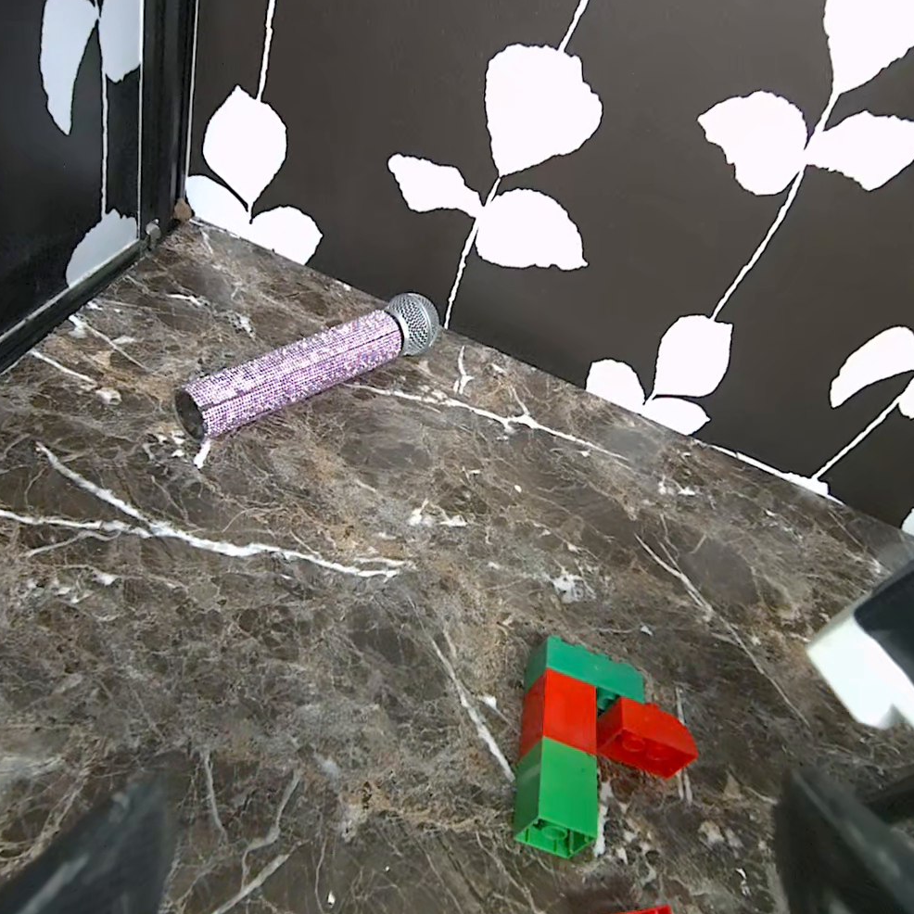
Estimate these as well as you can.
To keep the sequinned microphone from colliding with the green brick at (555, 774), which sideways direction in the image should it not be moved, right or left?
right
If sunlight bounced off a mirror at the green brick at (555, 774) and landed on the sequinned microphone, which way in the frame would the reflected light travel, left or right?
left
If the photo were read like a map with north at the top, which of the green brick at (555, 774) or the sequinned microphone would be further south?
the green brick
